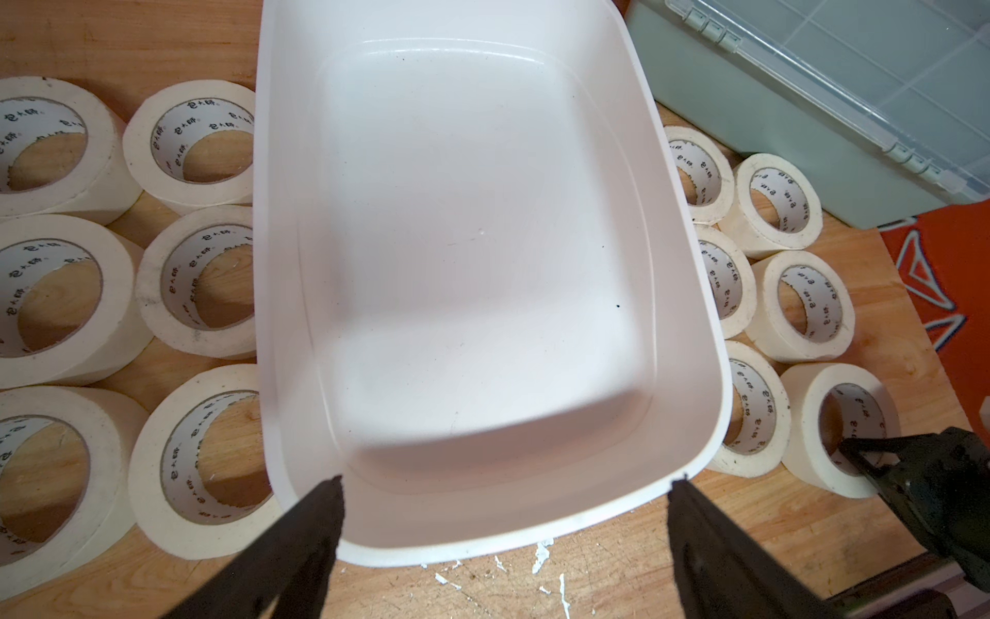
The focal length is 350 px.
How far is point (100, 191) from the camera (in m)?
0.272
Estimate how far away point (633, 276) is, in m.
0.361
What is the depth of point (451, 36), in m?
0.386
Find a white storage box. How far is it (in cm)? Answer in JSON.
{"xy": [493, 364], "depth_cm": 31.9}
